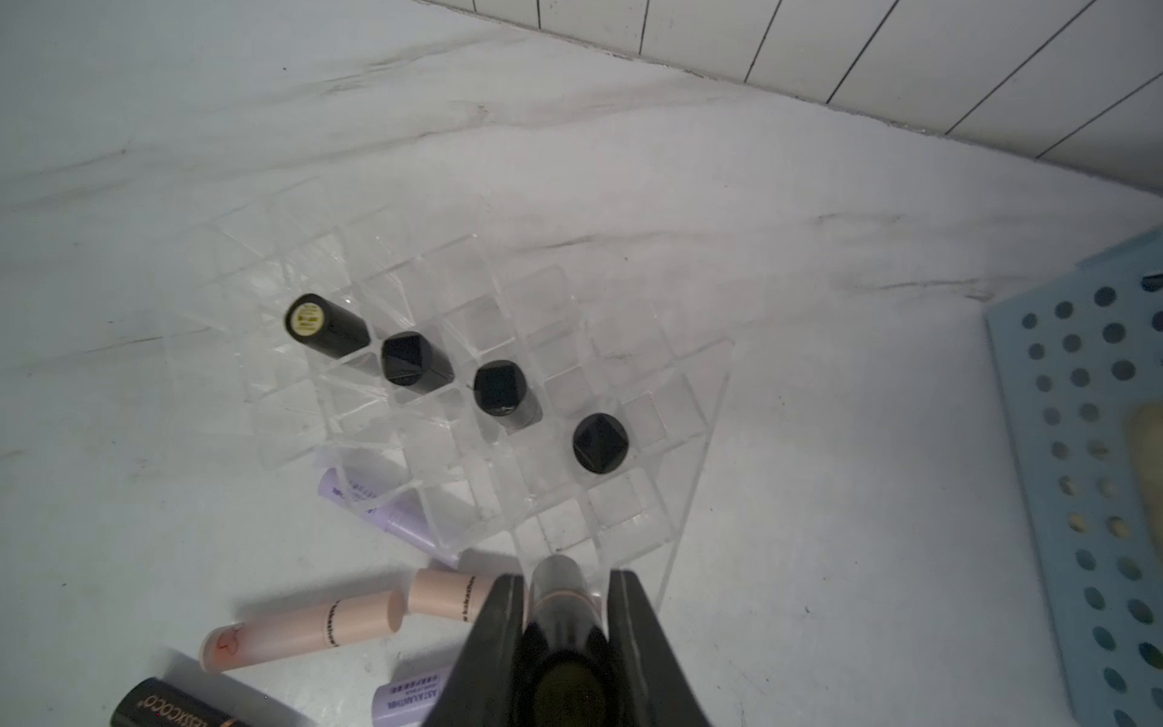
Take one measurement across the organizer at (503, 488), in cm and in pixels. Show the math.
True size ~ 34.1 cm
Opposite edges: (158, 280), (697, 482)
Size in pixels = sqrt((697 - 158)**2 + (482 - 280)**2) = 576 px
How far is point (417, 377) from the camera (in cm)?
15.4
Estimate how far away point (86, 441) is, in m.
0.233
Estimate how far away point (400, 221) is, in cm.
25.5
